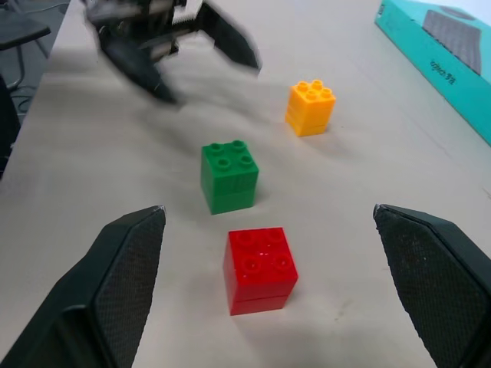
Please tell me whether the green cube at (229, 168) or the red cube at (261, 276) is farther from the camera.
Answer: The green cube is more distant.
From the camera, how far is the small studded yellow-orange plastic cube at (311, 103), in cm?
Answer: Looks like 26.5 cm.
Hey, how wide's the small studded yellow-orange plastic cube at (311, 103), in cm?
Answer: Probably around 3.9 cm.
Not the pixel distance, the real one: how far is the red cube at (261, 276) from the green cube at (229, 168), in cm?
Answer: 7.3 cm or so.
